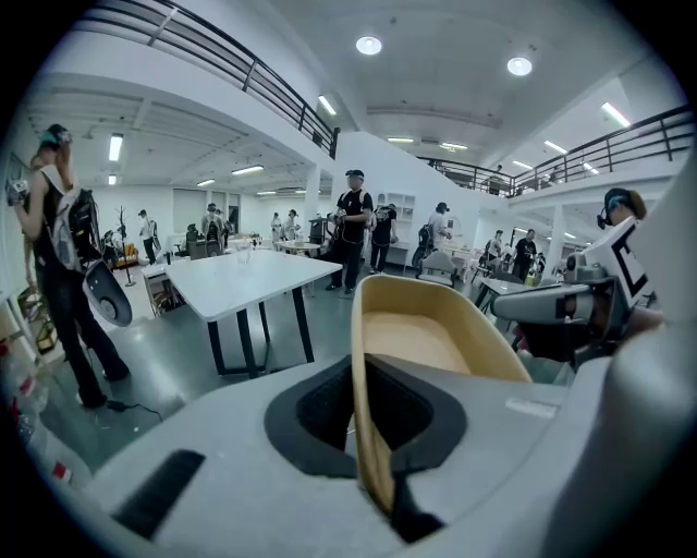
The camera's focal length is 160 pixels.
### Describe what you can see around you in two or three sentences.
A tan, open container with rounded corners is at the dark jaws of your gripper. Beyond it is a large white room with tables and many people standing about, several wearing caps or headgear and backpacks. Railings run along an upper level, and bright lights shine from the ceiling.

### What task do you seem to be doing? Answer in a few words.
Gripping or moving an open container

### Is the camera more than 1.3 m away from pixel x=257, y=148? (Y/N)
Y

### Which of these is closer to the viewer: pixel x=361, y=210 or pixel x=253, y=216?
pixel x=361, y=210

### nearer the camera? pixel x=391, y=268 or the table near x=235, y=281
table near x=235, y=281

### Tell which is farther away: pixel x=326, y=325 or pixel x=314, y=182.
pixel x=314, y=182

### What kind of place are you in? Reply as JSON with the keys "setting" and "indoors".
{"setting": "large white-walled workspace with tables and an upper level", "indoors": true}

